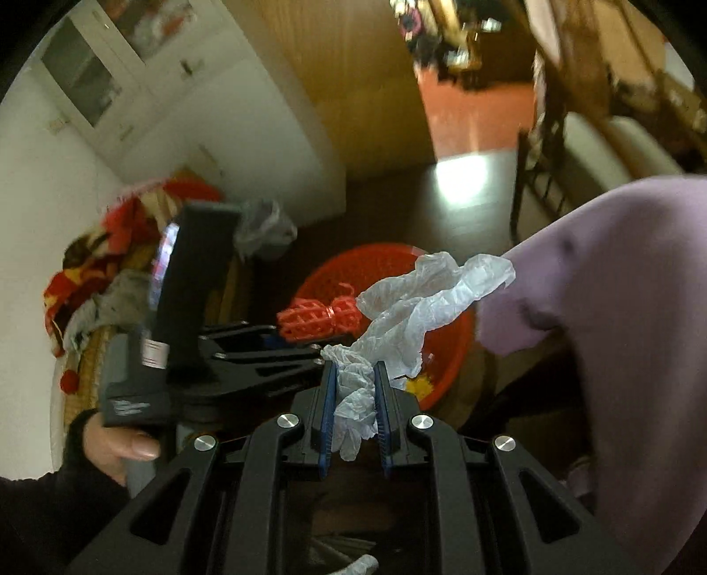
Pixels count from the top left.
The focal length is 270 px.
1. Identify the one closer to the camera: the spot at pixel (487, 190) or the spot at pixel (283, 406).
Options: the spot at pixel (283, 406) | the spot at pixel (487, 190)
the spot at pixel (283, 406)
2. Give me the depth of the spot at pixel (433, 371).
Options: 33.1 in | 12.1 in | 7.3 in | 20.0 in
12.1 in
3. What is the distance between the camera and the spot at pixel (383, 177)?
Options: 114.8 in | 52.1 in | 77.3 in
52.1 in
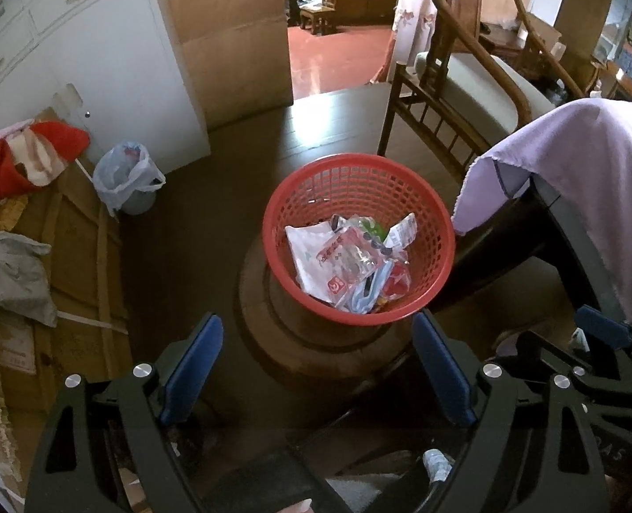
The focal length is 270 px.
4. Identify the one closer to the camera: the spot at pixel (350, 95) or the spot at pixel (295, 75).
Options: the spot at pixel (350, 95) | the spot at pixel (295, 75)
the spot at pixel (350, 95)
5. Give me the depth of the spot at pixel (333, 53).
Options: 108.0 in | 249.2 in | 71.1 in | 164.1 in
71.1 in
6. What is the distance between the camera and the spot at pixel (275, 122)?
Options: 28.7 in | 81.1 in | 136.4 in | 48.2 in
48.2 in
